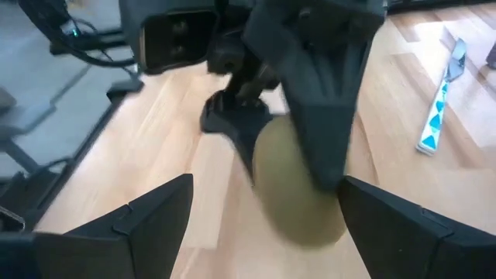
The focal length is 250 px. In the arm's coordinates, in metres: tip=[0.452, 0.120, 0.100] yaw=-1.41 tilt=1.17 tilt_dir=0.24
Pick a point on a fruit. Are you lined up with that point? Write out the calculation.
Fruit: pixel (298, 197)
Spot straight below the gripper: (271, 190)
Offset right in the image ~ 0.011 m
Offset up in the image ~ -0.005 m
Image right, in the arm's axes = (cos(yaw), sin(yaw)) = (cos(-1.41), sin(-1.41)) = (0.160, -0.987)
Image up, in the arm's axes = (-sin(yaw), cos(yaw)) = (0.987, 0.160)
Move = offset right * image right + offset up * image up = 0.011 * (0.160, -0.987) + (-0.005) * (0.987, 0.160) = (-0.003, -0.012) m
New position = tip + move = (0.452, 0.120) + (-0.003, -0.012) = (0.449, 0.108) m
Length of the move = sqrt((-0.003)**2 + (-0.012)**2) = 0.012 m
Lined up (within 0.02 m)? 0.012 < 0.02, so yes
